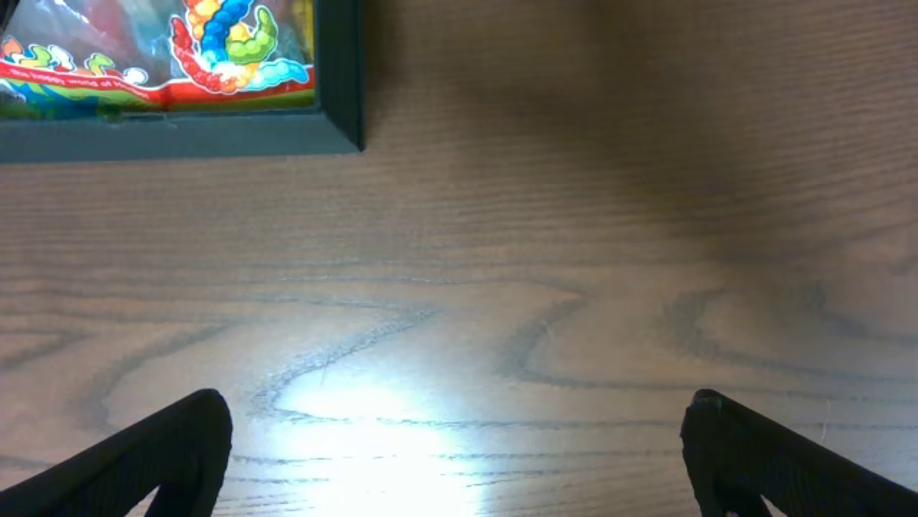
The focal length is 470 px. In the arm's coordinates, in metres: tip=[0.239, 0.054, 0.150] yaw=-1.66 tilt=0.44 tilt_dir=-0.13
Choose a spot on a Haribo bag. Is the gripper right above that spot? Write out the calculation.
Haribo bag: pixel (101, 56)
Going straight down, the gripper lands at: (450, 324)
Offset right in the picture ≈ -0.133 m
Offset up in the picture ≈ 0.112 m
Picture right, in the arm's axes = (cos(yaw), sin(yaw)) = (cos(-1.66), sin(-1.66)) = (-0.089, -0.996)
Picture up, in the arm's axes = (-sin(yaw), cos(yaw)) = (0.996, -0.089)
Move = offset right × picture right + offset up × picture up = -0.133 × (-0.089, -0.996) + 0.112 × (0.996, -0.089) = (0.123, 0.122) m
Target = tip + move = (0.239, 0.054) + (0.123, 0.122) = (0.362, 0.176) m
Distance to move = √(0.123² + 0.122²) = 0.173 m
Lined up (within 0.02 m)? 0.173 ≥ 0.02, so no
